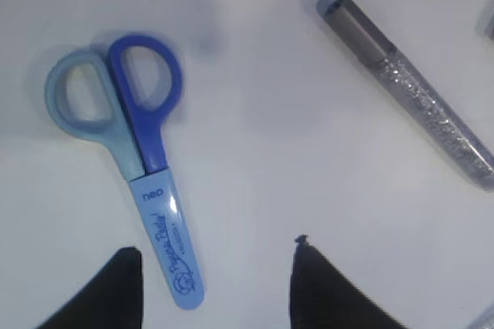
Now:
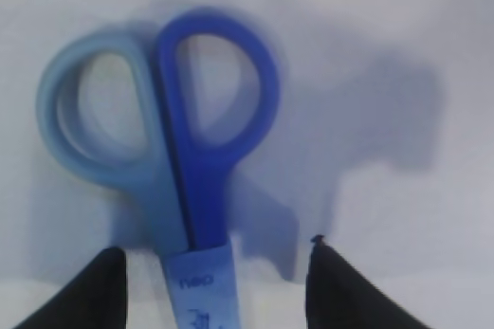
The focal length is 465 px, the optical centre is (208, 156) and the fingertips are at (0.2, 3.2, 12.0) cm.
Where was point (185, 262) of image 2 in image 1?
[144, 182]
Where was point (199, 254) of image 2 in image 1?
[152, 176]
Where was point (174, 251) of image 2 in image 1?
[136, 177]
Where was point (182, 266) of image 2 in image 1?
[142, 186]
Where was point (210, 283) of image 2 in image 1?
[161, 194]
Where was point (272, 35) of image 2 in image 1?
[173, 43]
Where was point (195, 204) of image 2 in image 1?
[145, 145]
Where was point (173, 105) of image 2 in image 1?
[123, 87]
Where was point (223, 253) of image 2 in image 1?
[166, 174]
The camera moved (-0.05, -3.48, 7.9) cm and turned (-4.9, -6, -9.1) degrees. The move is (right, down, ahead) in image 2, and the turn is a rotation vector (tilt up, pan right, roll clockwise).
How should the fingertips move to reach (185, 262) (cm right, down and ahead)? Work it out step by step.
Match in image 1: (144, 182)
Lens distortion: small
Without the rotation = (144, 182) rotated by (4.9, 6, 9.1) degrees = (193, 136)
Disparity in y = 136 − 262 = -126 px
Pixels from centre = 136 − 156 = -20 px
Depth = (focal length × move down − pixels from centre × move ahead) / disparity = (465 × (-3.48) − (-20) × 7.9) / (-126) = (-1618.2 − (-158)) / (-126) = -1460.2 / (-126) = 11.6 cm
Right of the camera = (x − centre x) × depth / focal length = (185 − 208) × 11.6 / 465 = -0.6 cm
Down from the camera = (y − centre y) × depth / focal length = (262 − 156) × 11.6 / 465 = 2.6 cm
From the fingertips = (right, down, depth) − fingertips = (-0.6, 2.6, 11.6) − (0.2, 3.2, 12.0) = (-0.8, -0.6, -0.4) cm
Would the fingertips close on that exact spot? yes
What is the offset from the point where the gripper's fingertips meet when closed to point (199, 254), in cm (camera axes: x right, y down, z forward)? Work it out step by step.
Match in image 1: (152, 176)
Lens distortion: small
Without the rotation = (152, 176) rotated by (4.9, 6, 9.1) degrees = (201, 131)
Disparity in y = 131 − 254 = -123 px
Pixels from centre = 131 − 156 = -25 px
Depth = (focal length × move down − pixels from centre × move ahead) / disparity = (465 × (-3.48) − (-25) × 7.9) / (-123) = (-1618.2 − (-197.5)) / (-123) = -1420.7 / (-123) = 11.6 cm
Right of the camera = (x − centre x) × depth / focal length = (199 − 208) × 11.6 / 465 = -0.2 cm
Down from the camera = (y − centre y) × depth / focal length = (254 − 156) × 11.6 / 465 = 2.4 cm
From the fingertips = (right, down, depth) − fingertips = (-0.2, 2.4, 11.6) − (0.2, 3.2, 12.0) = (-0.4, -0.8, -0.4) cm
Would the fingertips close on that exact spot? yes
